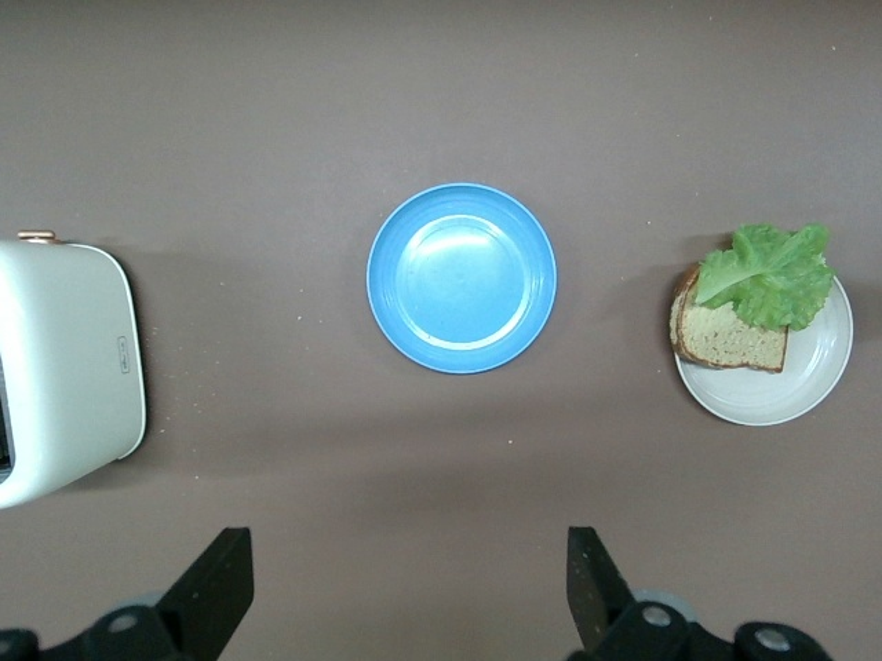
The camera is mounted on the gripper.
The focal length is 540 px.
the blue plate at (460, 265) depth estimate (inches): 23
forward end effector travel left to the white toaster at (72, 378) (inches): 12
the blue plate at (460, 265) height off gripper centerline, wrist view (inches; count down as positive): -4
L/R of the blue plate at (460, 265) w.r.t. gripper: right
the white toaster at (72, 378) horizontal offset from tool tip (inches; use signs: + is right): -12
